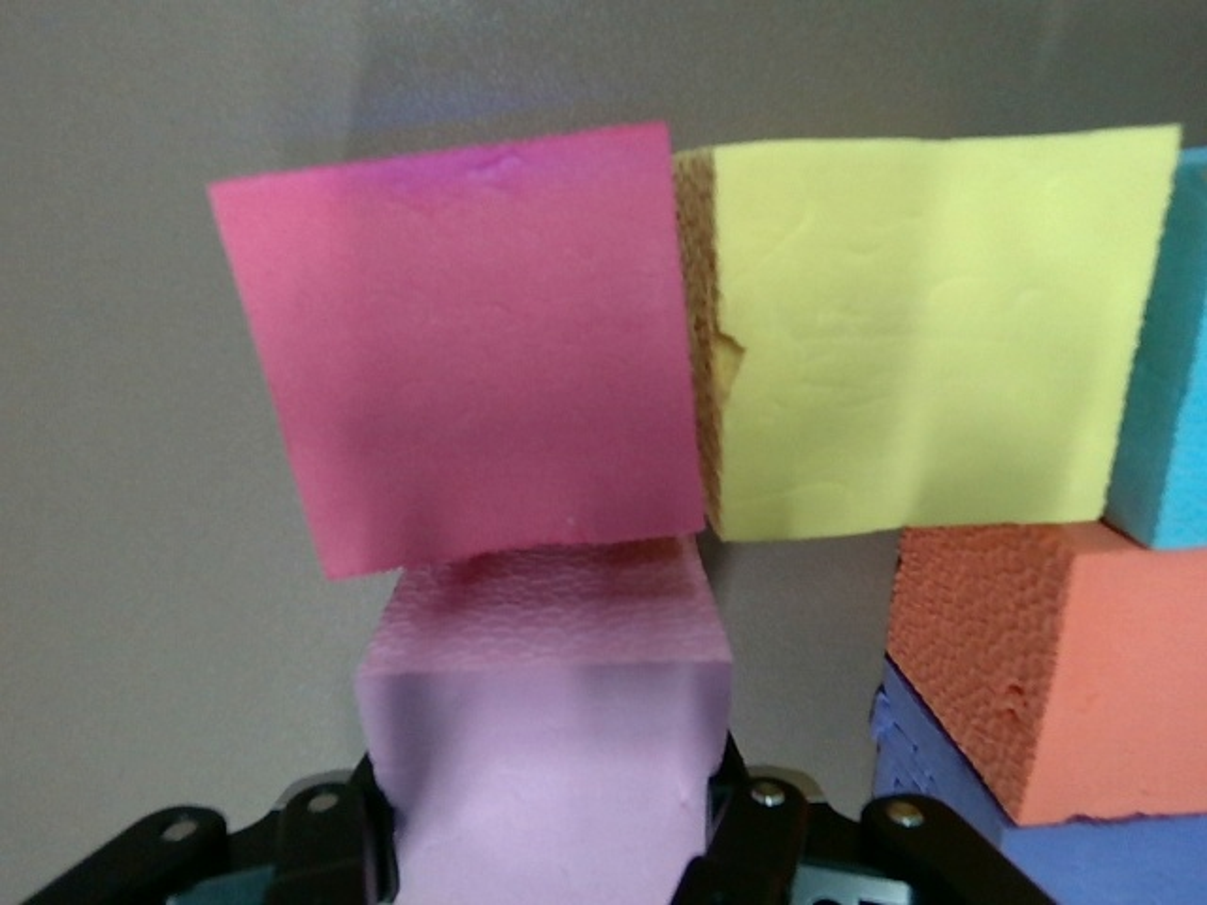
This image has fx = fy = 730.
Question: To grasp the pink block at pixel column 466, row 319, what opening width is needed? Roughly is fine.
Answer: 6 cm

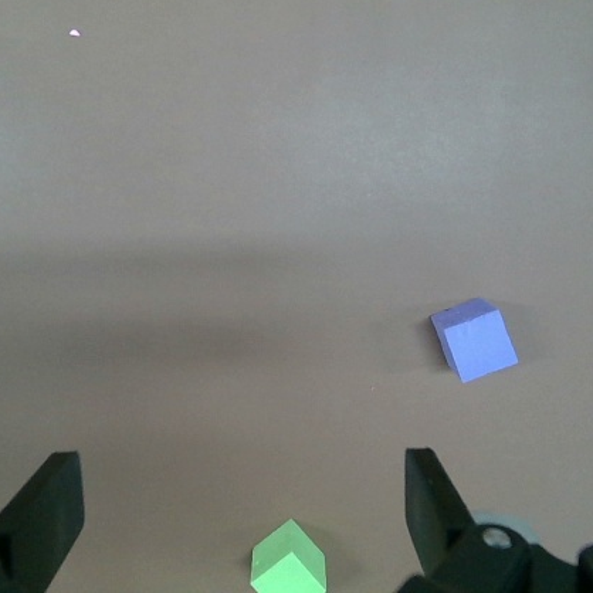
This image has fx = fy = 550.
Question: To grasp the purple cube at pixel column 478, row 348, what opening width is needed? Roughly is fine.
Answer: 6 cm

